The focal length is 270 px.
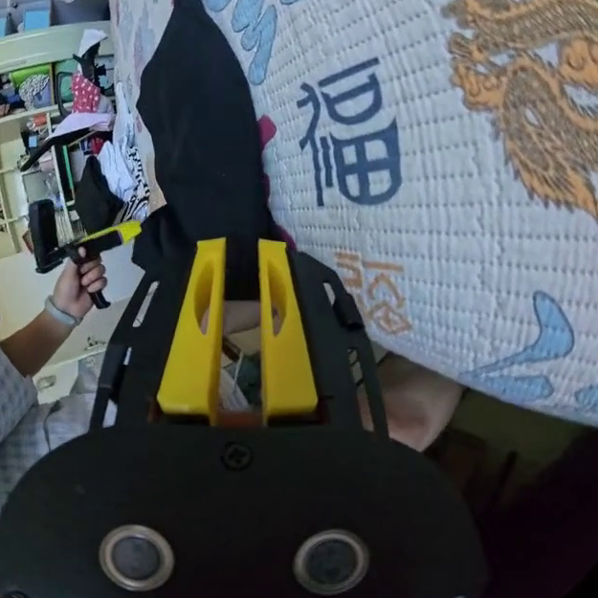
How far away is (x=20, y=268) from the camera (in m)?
1.680

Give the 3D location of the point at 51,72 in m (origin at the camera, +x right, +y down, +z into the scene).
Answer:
(-1.873, -1.721, 0.965)

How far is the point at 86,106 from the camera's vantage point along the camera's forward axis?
73.2 cm

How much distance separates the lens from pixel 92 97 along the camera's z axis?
2.322ft

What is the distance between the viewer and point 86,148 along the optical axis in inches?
66.38

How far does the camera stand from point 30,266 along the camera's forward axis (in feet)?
5.722

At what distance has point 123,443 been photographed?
4.5 cm

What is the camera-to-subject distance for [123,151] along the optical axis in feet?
1.603

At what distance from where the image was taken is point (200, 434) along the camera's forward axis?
0.051 meters

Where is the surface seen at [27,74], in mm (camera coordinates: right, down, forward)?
(-2043, -1678, 833)

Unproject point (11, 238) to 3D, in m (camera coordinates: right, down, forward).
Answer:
(-2.657, -0.439, 1.514)

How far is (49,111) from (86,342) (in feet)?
6.610

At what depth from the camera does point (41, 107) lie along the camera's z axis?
106.4 cm
